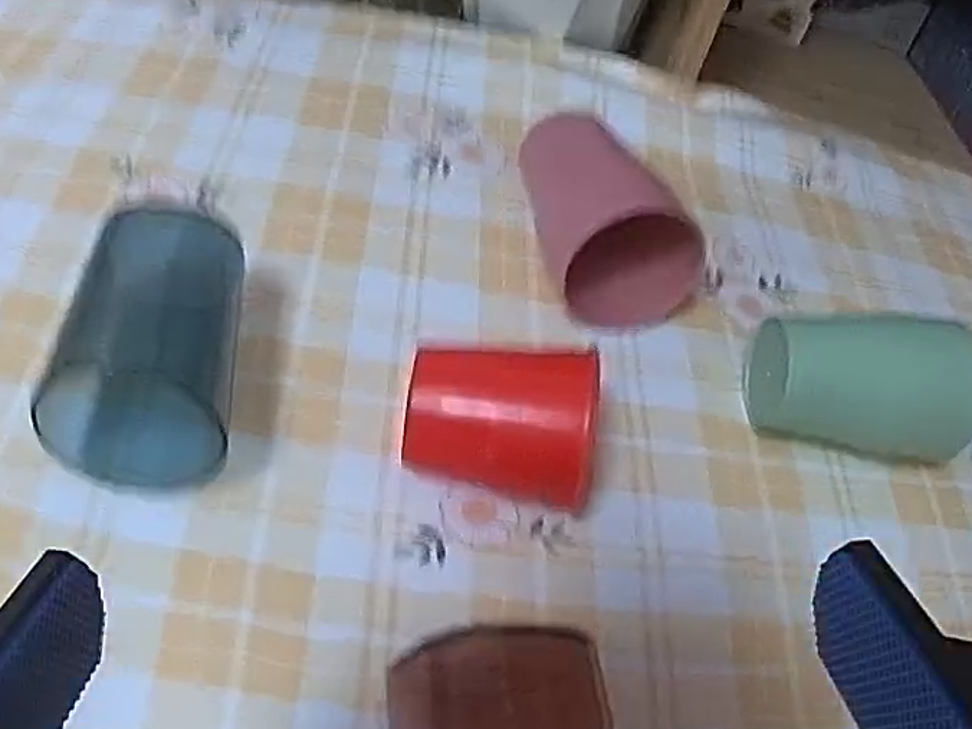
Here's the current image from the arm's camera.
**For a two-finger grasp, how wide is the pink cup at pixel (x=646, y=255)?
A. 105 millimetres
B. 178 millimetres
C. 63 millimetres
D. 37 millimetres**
C

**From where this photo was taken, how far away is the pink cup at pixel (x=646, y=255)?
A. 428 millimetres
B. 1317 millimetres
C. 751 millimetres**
A

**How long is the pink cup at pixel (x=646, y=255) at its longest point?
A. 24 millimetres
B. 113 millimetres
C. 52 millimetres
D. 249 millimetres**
B

